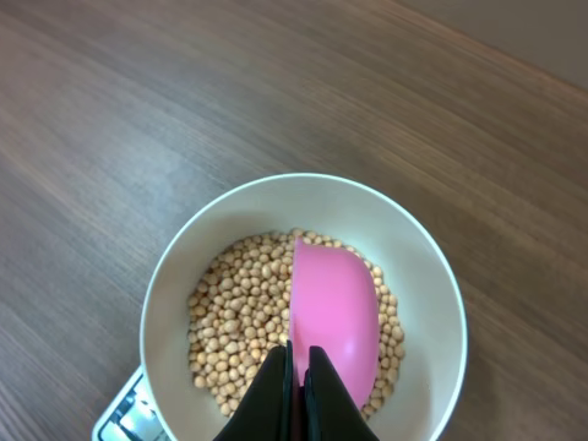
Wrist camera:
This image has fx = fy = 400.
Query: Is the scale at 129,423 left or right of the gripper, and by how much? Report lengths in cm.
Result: About 11.5 cm to the left.
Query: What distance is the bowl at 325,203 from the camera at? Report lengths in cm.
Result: The depth is 25.1 cm.
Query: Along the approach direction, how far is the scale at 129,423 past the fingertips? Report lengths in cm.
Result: About 11.3 cm, forward only.
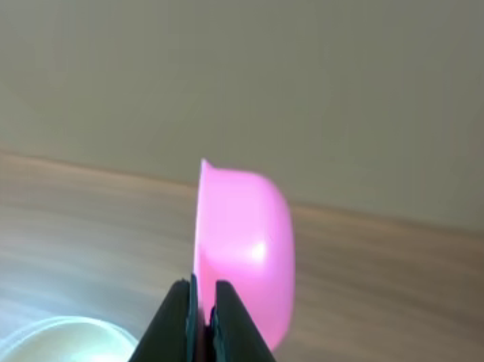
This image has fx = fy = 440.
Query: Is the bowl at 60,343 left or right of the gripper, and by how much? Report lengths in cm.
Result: About 13.7 cm to the left.
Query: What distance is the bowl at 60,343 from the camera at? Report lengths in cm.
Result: The depth is 41.2 cm.
